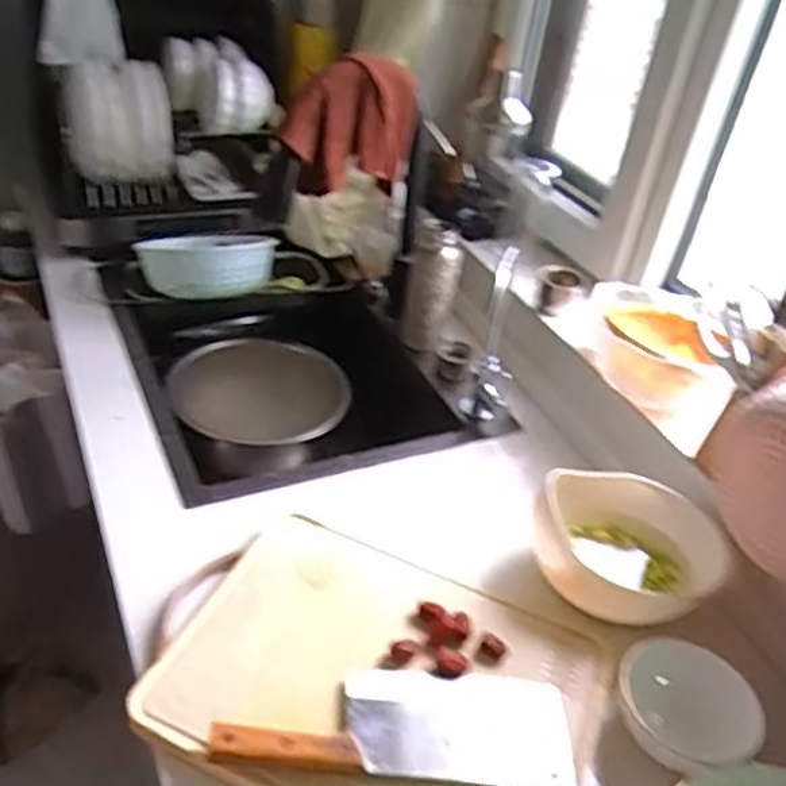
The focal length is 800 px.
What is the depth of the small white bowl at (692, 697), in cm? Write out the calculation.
Endpoints: (620, 707), (762, 707)
Physical size ≈ 12.8 cm
Size in pixels = 762 - 620 = 142 px
Distance from the camera = focal length * physical size / size in pixels = 800 * 12.8 / 142 = 72.1 cm
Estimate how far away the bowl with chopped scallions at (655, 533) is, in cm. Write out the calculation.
Endpoints: (533, 547), (730, 547)
Physical size ≈ 20.5 cm
Size in pixels = 730 - 533 = 197 px
Distance from the camera = focal length * physical size / size in pixels = 800 * 20.5 / 197 = 83.2 cm
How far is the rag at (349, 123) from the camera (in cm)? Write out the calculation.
Endpoints: (338, 59), (337, 187)
Physical size ≈ 16.4 cm
Size in pixels = sqrt((338 - 337)^2 + (187 - 59)^2) = 128 px
Distance from the camera = focal length * physical size / size in pixels = 800 * 16.4 / 128 = 102.5 cm
